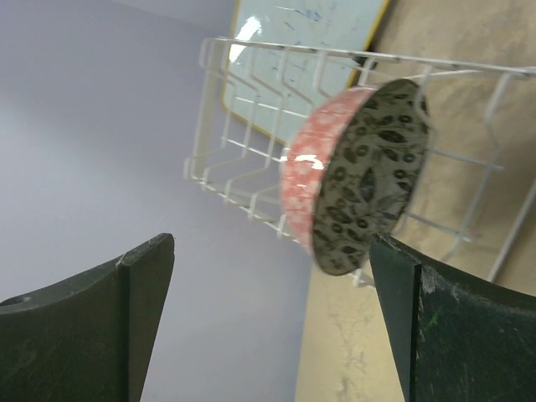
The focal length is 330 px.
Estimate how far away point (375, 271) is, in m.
0.142
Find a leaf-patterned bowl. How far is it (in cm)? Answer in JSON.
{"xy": [371, 173], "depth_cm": 24.1}
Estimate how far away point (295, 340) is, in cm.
58.0
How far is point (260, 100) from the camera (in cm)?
56.8
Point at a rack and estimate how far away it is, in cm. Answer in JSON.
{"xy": [233, 163], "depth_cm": 60.8}
